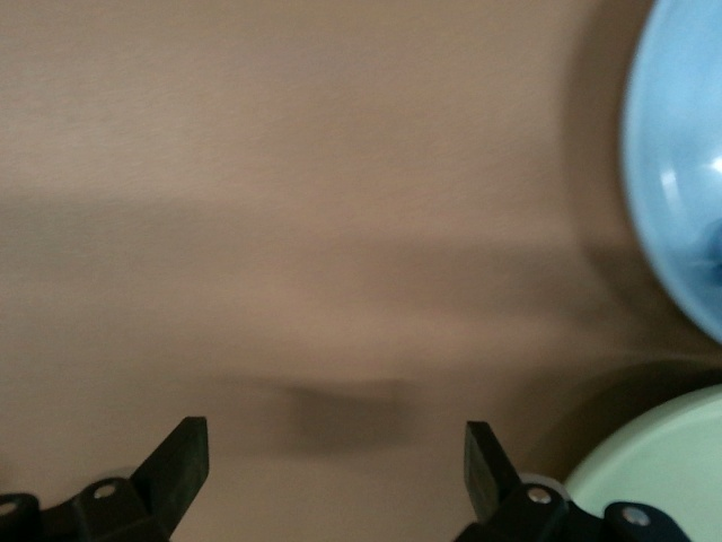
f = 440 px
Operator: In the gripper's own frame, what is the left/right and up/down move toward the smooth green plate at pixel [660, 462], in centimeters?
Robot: Right by 14.4 cm and down by 2.5 cm.
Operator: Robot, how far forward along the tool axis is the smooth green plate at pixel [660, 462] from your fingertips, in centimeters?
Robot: 3.0 cm.
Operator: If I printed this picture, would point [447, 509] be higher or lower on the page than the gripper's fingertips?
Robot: Lower.
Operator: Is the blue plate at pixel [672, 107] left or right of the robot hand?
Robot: Right.
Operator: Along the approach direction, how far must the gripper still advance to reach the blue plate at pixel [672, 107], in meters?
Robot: 0.018 m.
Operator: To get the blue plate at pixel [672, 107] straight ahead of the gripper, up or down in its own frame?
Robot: Up.
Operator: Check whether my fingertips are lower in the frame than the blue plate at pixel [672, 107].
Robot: Yes.
